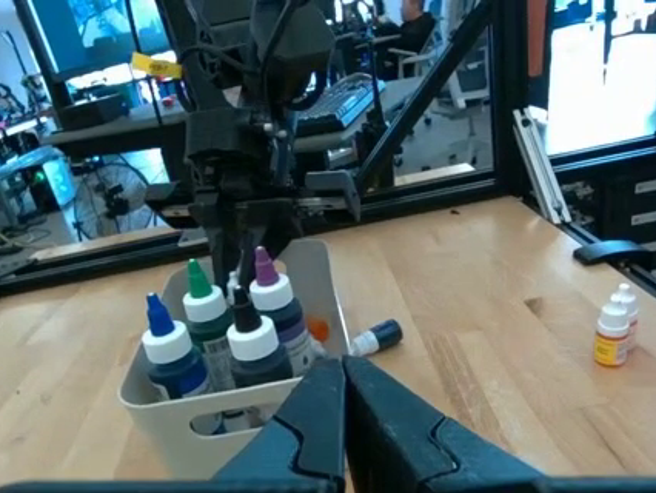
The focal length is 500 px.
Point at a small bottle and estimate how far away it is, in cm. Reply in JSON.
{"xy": [613, 322], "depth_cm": 32.2}
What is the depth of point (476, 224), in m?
0.584
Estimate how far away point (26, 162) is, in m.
4.086
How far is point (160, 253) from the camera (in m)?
0.676
